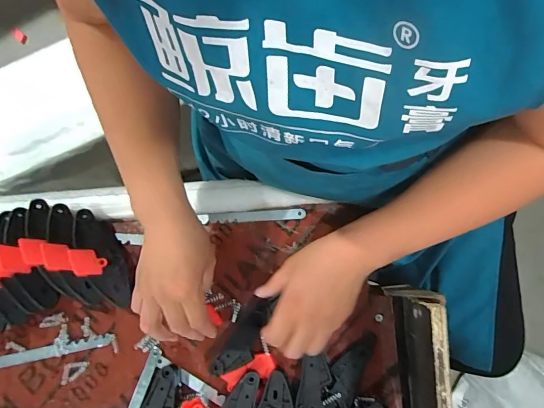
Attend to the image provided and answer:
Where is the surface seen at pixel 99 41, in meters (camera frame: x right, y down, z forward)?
(-0.149, -0.145, 0.371)

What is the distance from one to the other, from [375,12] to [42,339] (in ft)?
1.748

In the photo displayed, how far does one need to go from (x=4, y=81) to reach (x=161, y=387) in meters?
0.792

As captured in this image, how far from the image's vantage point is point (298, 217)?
1.517ft

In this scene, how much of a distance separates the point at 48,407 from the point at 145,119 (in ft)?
1.187

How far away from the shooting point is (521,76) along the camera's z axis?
170 mm

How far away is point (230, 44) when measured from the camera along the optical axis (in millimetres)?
211

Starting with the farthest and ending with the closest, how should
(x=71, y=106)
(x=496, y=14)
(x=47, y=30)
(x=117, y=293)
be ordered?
(x=47, y=30) > (x=71, y=106) > (x=117, y=293) > (x=496, y=14)

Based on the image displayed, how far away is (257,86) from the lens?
0.743ft

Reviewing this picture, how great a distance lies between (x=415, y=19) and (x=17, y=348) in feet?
1.856

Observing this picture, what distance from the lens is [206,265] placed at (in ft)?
1.349

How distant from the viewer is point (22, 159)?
0.845 metres

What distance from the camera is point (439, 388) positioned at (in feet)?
0.865

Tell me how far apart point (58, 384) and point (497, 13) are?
0.568 metres

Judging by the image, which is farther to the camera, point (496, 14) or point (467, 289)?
point (467, 289)

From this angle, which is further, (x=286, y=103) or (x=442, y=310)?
(x=442, y=310)

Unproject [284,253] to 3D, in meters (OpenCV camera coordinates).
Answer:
(0.019, 0.061, 0.457)

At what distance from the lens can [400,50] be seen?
177 millimetres

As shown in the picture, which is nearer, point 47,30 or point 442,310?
point 442,310

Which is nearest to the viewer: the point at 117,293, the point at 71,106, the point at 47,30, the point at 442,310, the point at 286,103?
the point at 286,103

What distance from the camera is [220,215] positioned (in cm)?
48.5

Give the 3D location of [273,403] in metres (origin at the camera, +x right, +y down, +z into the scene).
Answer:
(0.005, 0.219, 0.409)

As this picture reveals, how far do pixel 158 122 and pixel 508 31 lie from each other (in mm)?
327
